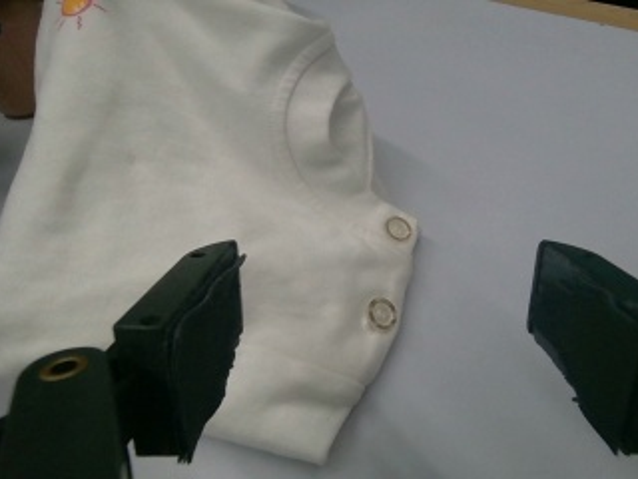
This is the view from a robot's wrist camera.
From this vantage point, how far off is the spot at (409, 326)? No need to be exact.

about 163 mm

quick q: the spot at (36, 24) farther from cam than the spot at (593, 386)? Write 1 for yes and 0 for no.

1

is the spot at (629, 344) behind the spot at (417, 248) depth-wise
Write 1 for yes and 0 for no.

0

Give me the depth of the spot at (623, 196). No need to be exact.

about 190 mm

How far from the camera would you say the spot at (110, 166) is? No need to be exact.

about 173 mm

Between the spot at (593, 386) and the spot at (629, 344), how far is it? No need to be exact.

about 13 mm

